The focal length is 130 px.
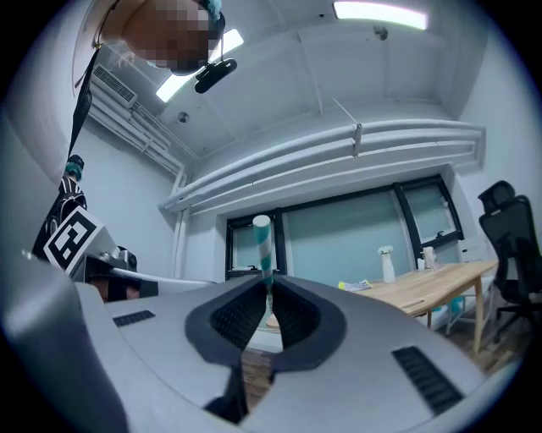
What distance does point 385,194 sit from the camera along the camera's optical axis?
1350 mm

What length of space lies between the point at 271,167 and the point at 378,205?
1425 millimetres

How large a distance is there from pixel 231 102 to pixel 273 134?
33.87 inches

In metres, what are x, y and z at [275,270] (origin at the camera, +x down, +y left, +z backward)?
(0.716, -0.041, -1.533)

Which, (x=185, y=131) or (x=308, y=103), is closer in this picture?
(x=308, y=103)

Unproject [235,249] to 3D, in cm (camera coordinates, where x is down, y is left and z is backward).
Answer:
(57.5, 59.3, -193.7)

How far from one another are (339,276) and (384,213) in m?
0.96

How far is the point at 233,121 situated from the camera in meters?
1.87

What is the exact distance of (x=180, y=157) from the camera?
2.15 m

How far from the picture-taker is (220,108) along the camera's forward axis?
1.64 meters

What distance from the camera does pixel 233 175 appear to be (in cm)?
153.0

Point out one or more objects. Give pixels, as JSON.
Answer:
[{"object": "straw", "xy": [262, 245]}]

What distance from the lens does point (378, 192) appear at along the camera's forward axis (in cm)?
138.2

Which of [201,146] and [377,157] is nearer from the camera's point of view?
[377,157]

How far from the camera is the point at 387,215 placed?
4.171 ft

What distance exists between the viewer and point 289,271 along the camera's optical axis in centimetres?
153.1

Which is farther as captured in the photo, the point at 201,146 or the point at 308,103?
the point at 201,146

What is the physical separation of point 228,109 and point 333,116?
166.3 centimetres
